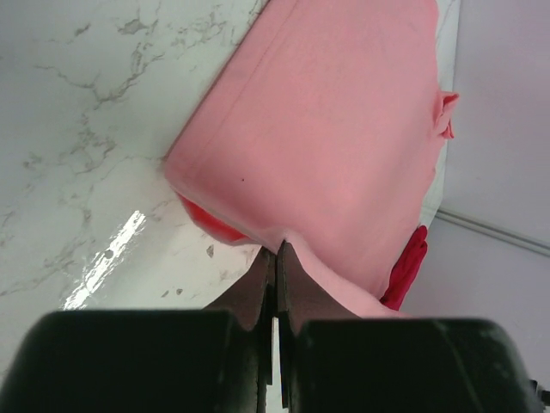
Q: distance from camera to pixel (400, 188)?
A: About 54.8 centimetres.
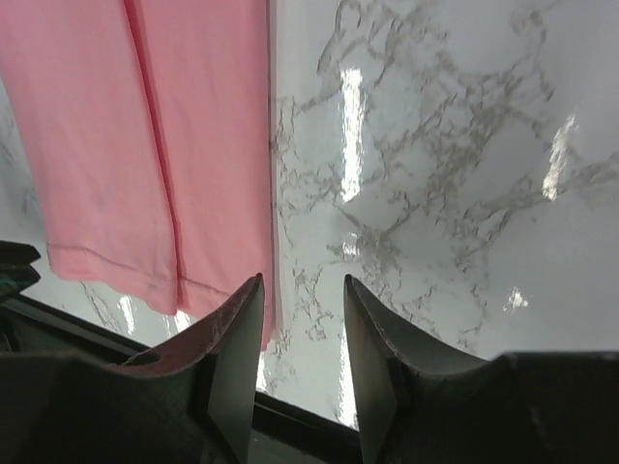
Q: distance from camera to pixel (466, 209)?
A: About 14.1 centimetres.
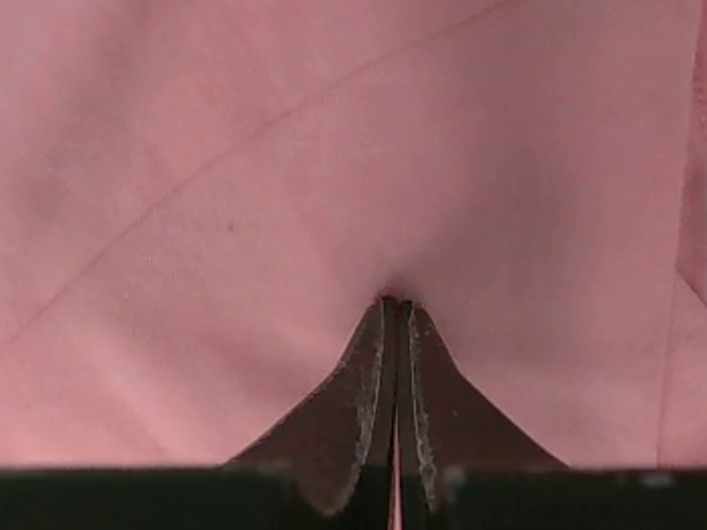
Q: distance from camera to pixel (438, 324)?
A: About 14.7 centimetres.
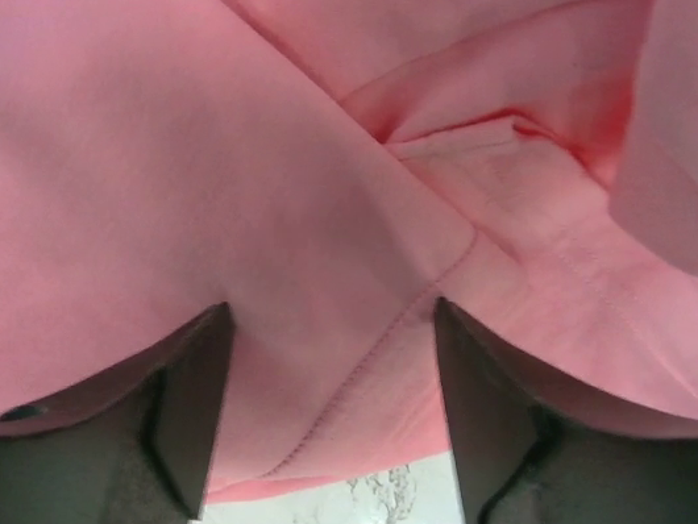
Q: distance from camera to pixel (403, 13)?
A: About 12.2 centimetres.
